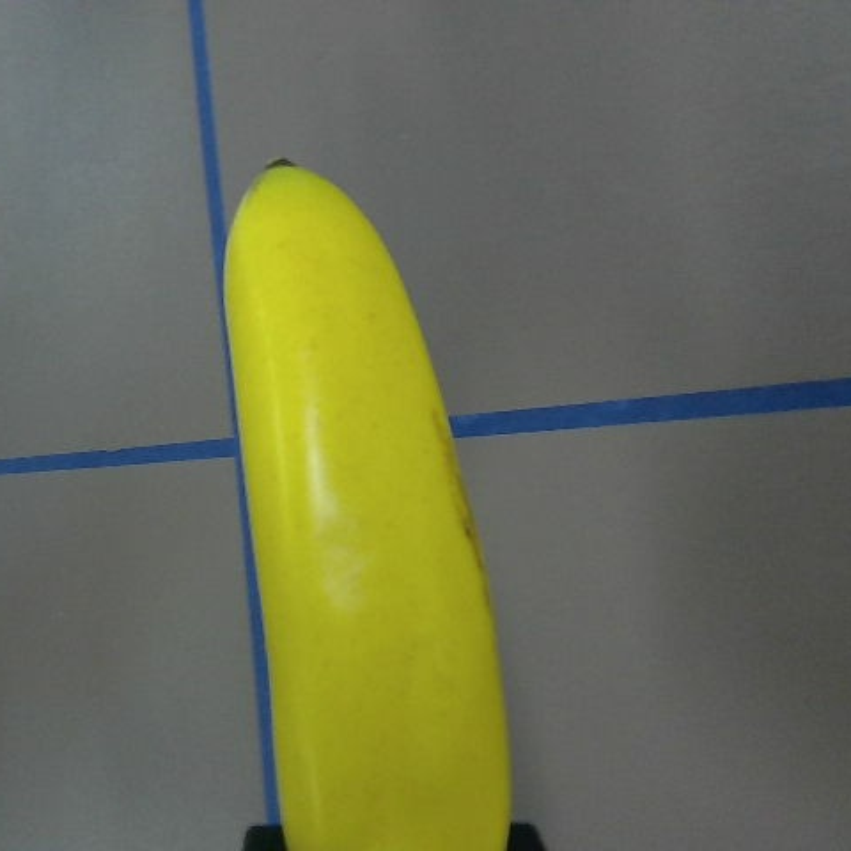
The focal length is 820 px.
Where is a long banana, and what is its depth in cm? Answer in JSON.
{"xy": [387, 701], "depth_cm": 11.9}
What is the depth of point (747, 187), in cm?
30.6
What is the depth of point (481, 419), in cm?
36.2
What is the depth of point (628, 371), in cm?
32.9
